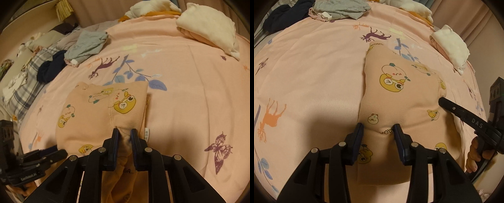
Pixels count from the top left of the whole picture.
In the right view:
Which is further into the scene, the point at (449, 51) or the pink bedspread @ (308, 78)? The point at (449, 51)
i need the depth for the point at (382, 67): 0.133 m
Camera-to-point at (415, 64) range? 0.169 m
